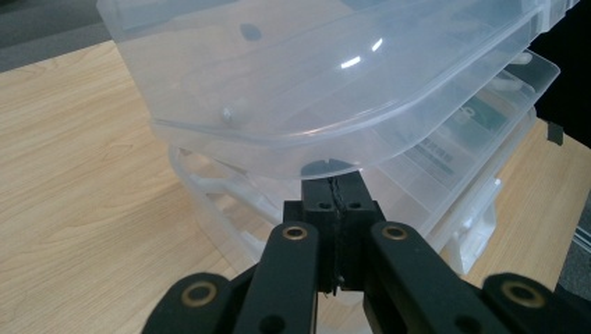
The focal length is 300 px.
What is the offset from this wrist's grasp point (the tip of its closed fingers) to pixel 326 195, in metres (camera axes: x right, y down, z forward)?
(-0.001, 0.002, -0.023)

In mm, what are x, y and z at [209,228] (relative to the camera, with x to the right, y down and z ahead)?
(-79, 59, 283)

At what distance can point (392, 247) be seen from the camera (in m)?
0.067

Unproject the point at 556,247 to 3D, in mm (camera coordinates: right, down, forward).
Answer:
(288, 89, 329)

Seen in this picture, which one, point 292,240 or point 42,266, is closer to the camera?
point 292,240

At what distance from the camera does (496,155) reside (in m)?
0.273

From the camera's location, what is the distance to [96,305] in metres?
0.236

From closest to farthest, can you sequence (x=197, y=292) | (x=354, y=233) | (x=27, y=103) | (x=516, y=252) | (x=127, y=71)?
(x=197, y=292)
(x=354, y=233)
(x=516, y=252)
(x=27, y=103)
(x=127, y=71)

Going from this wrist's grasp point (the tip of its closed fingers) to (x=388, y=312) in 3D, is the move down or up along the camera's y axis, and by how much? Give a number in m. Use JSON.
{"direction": "down", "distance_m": 0.027}

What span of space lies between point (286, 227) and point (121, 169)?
0.959 feet

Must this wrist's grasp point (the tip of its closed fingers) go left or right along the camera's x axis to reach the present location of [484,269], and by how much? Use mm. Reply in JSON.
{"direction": "right", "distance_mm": 180}

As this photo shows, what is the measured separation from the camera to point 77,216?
27.5 cm

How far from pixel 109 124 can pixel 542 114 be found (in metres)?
0.650

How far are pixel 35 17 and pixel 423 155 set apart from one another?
1805 millimetres

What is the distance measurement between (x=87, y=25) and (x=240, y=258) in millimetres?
1625

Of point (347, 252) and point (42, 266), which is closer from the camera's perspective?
point (347, 252)

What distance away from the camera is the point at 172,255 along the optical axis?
0.876 ft

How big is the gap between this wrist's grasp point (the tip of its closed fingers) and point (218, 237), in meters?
0.191

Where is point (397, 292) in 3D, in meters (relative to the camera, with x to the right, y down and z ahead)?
(0.020, 0.025, 0.058)

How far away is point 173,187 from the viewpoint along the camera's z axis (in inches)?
12.07

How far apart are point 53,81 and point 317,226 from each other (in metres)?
0.430

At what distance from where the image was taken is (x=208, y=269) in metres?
0.265

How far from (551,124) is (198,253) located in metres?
0.534

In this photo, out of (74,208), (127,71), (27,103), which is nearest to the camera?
(74,208)

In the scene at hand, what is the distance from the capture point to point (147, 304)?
0.242 meters

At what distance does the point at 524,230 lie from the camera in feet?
1.101

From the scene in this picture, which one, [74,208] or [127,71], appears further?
[127,71]
